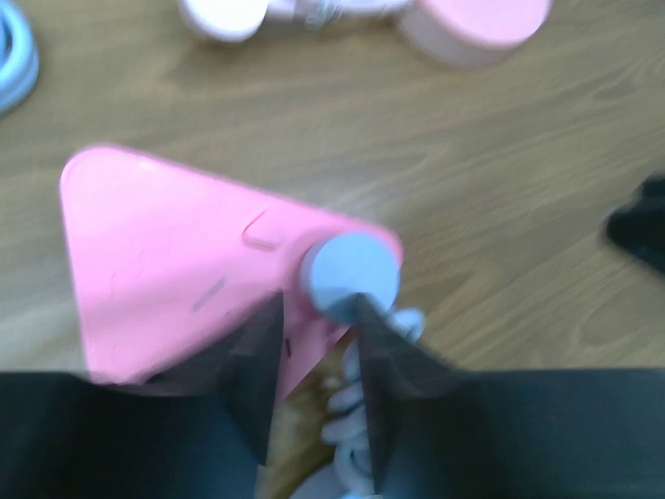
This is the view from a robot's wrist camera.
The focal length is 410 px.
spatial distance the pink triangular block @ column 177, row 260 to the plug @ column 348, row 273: 0.060 metres
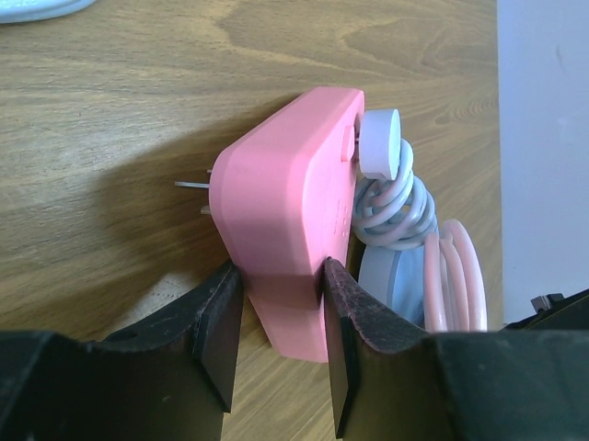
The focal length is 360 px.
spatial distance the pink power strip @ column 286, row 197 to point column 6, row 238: 0.090 metres
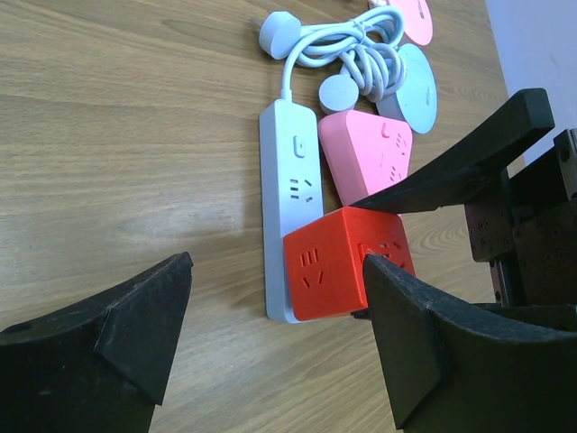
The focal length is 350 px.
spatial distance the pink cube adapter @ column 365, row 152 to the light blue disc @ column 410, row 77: 0.148 metres
